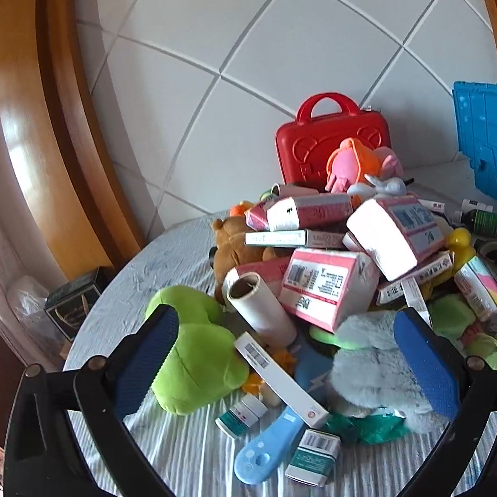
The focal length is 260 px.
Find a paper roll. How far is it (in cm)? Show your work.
Pixel: (250, 294)
Opposite edges: (249, 324), (277, 299)
Size in the image = √((277 - 249)² + (324 - 299)²) = 38 px
Actual size ≈ 4.3 cm
Depth = focal length × actual size / size in the image = 260 × 4.3 / 38 = 29.4 cm
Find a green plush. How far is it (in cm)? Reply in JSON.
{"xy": [203, 368], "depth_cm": 25.2}
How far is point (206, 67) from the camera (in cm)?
65.3
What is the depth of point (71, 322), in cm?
66.7
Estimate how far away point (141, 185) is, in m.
0.812
